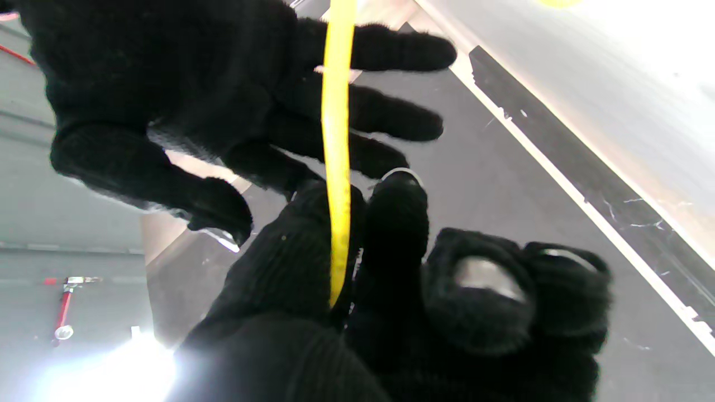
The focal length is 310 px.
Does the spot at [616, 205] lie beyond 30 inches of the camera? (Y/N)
N
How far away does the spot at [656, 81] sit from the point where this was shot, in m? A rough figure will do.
0.23 meters
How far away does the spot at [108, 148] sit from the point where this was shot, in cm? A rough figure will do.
11 centimeters
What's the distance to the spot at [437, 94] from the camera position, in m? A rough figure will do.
0.57 meters
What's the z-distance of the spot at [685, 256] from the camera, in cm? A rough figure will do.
35 centimeters
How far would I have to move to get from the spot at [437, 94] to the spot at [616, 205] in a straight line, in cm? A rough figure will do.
33 centimeters
